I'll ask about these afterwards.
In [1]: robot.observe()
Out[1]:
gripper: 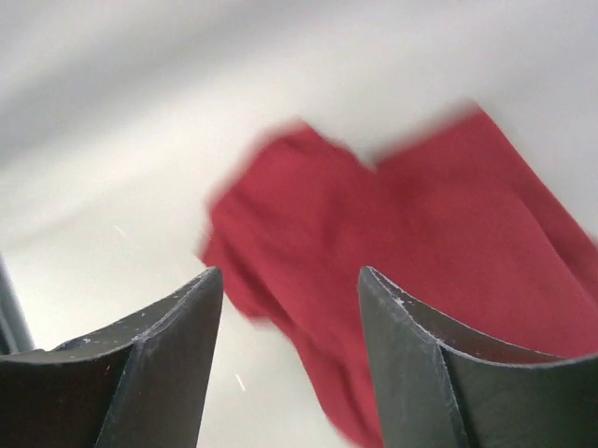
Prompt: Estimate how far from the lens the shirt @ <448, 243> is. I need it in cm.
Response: ~32.1 cm.

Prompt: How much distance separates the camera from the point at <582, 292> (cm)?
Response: ~27.8 cm.

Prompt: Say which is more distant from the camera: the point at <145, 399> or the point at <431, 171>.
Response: The point at <431, 171>.

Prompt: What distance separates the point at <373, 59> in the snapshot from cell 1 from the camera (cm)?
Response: ~34.9 cm.

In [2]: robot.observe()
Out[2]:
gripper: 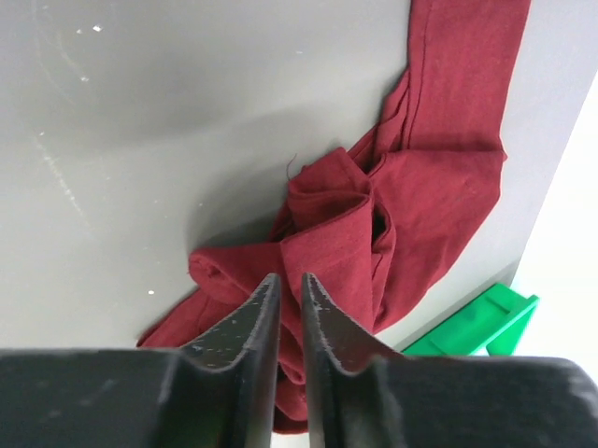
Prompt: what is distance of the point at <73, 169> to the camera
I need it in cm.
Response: ~17.0 cm.

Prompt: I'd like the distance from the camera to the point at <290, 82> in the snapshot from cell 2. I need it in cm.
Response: ~20.7 cm.

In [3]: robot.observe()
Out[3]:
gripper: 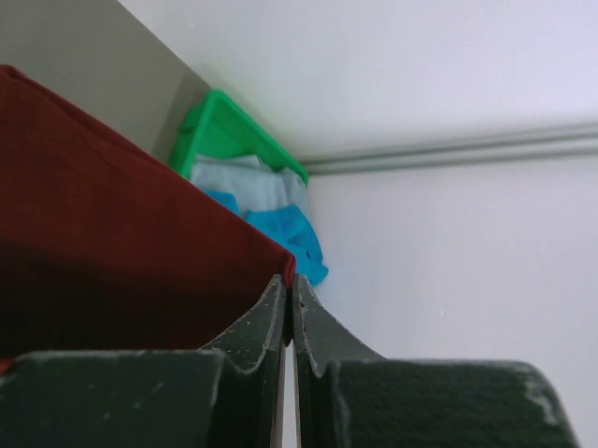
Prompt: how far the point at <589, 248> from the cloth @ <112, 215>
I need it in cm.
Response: ~51.0 cm.

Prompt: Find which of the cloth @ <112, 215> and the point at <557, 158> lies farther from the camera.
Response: The point at <557, 158>.

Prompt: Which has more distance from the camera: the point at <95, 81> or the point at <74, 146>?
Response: The point at <95, 81>.

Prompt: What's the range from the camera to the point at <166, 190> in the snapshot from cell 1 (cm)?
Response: ~37.2 cm.

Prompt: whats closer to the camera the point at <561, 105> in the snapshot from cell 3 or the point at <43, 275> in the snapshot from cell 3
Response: The point at <43, 275> in the snapshot from cell 3.

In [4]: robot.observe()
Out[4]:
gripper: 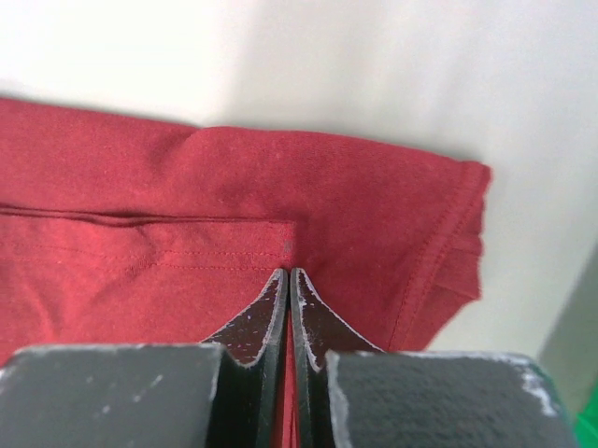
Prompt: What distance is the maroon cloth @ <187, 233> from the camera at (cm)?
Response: ~15.7 cm.

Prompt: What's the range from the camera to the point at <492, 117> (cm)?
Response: ~14.7 cm.

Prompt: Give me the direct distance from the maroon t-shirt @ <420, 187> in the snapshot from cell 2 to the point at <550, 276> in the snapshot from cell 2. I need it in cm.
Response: ~43.4 cm.

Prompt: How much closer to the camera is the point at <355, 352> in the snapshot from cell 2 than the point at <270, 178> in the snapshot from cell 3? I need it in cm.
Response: 53.4 cm.

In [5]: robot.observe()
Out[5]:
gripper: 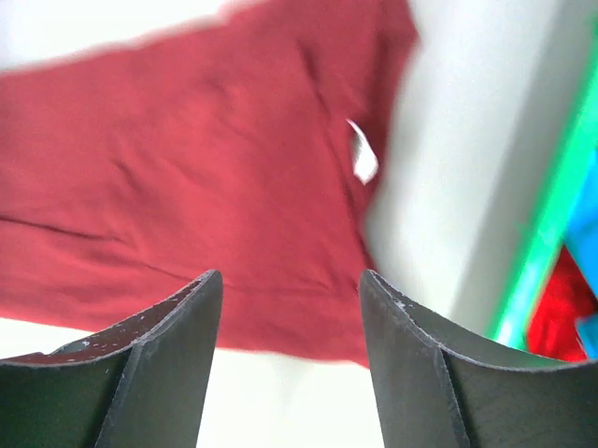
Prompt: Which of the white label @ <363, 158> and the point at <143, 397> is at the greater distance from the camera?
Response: The white label @ <363, 158>.

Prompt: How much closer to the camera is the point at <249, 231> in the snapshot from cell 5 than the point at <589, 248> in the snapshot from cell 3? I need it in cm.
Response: 14.6 cm.

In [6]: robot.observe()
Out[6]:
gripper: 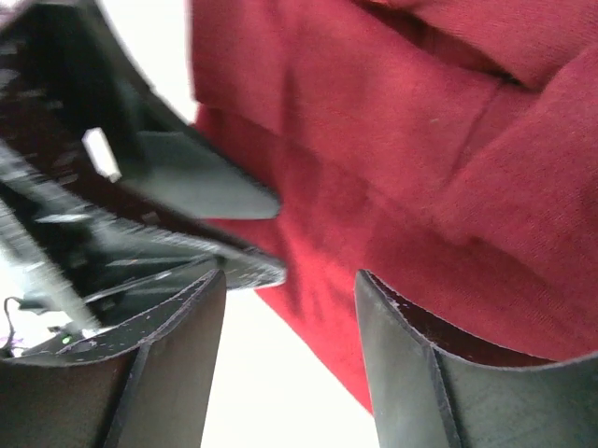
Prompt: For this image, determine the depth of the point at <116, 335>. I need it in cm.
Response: ~8.1 cm.

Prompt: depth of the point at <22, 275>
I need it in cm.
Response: ~11.8 cm.

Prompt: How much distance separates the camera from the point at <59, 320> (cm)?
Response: ~13.9 cm.

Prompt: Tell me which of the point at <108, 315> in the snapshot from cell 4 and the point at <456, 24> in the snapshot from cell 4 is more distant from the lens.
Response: The point at <108, 315> in the snapshot from cell 4.

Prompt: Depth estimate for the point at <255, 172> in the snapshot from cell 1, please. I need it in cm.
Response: ~35.1 cm.

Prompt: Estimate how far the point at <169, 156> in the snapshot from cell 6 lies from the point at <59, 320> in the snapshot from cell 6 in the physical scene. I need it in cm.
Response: ~7.9 cm.

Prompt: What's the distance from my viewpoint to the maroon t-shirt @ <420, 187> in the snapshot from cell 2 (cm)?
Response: ~27.5 cm.

